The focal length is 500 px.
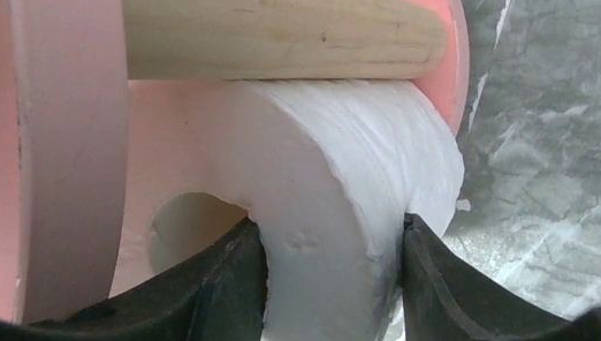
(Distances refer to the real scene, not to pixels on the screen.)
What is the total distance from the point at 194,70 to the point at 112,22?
3.3 centimetres

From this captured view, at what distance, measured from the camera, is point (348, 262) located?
4.79 inches

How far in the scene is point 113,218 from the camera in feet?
0.262

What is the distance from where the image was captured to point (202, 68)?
0.351ft

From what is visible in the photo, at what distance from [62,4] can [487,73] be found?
188 mm

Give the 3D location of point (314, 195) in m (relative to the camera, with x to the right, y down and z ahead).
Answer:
(0.004, 0.006, 0.121)

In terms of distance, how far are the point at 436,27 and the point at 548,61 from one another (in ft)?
0.171

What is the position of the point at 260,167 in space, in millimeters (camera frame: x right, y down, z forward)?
(-9, -1, 125)

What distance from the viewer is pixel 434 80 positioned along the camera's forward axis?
20.2 cm

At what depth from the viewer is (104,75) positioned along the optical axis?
73 millimetres

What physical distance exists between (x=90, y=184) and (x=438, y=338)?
60 mm

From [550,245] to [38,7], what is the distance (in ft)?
0.693

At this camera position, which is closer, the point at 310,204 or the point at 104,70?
the point at 104,70

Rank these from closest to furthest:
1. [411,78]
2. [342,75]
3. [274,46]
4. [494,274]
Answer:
[274,46] < [342,75] < [411,78] < [494,274]

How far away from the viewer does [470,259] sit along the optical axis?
0.234 metres

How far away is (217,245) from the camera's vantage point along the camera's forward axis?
11.5 cm

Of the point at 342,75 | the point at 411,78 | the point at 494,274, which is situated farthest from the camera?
the point at 494,274

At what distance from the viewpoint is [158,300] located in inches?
3.32

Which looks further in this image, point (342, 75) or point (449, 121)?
point (449, 121)

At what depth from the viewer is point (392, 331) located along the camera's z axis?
0.265 metres

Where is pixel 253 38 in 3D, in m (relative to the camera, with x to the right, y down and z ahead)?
(-0.010, -0.029, 0.110)

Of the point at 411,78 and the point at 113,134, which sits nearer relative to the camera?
the point at 113,134

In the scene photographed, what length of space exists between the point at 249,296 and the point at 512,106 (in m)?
0.151
